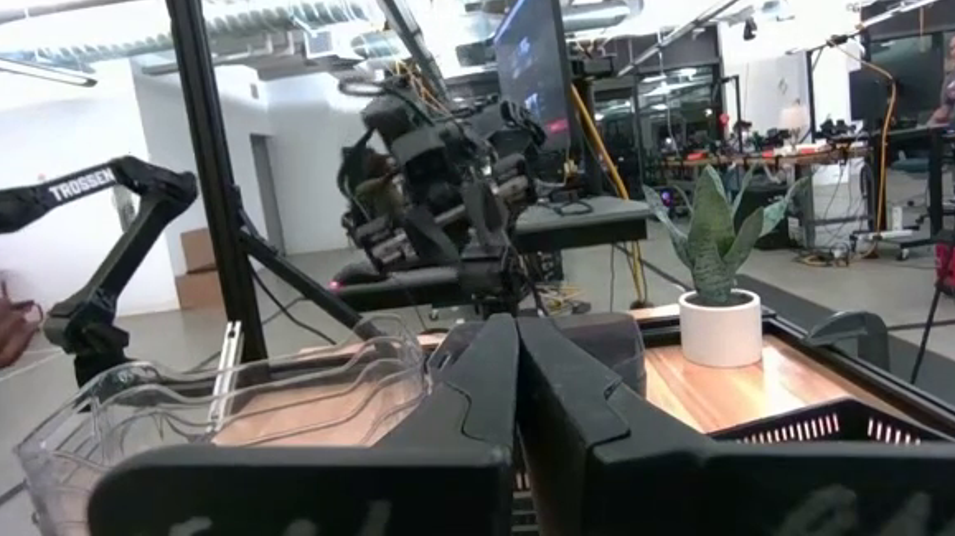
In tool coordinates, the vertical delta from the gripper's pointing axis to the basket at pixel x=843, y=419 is 9 inches down.
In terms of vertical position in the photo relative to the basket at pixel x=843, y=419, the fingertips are further up.
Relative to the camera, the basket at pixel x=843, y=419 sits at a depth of 17 inches.
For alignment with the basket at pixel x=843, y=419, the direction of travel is right.
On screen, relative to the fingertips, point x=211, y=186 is higher.
